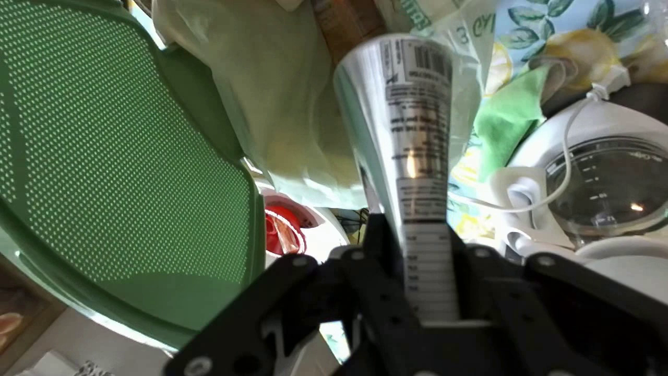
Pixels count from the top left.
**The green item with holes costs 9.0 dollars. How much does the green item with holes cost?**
The green item with holes costs 9.0 dollars.

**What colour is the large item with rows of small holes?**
Green

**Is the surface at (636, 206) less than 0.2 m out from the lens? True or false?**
False.

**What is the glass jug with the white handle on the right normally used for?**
It is normally used for holding and pouring hot drinks such as coffee.

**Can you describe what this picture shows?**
A black gripper is holding a shiny silver package with printed labels above a cluttered surface with a green perforated basket or strainer, plastic bags, a white appliance with a glass jug and a lemon-patterned cloth.

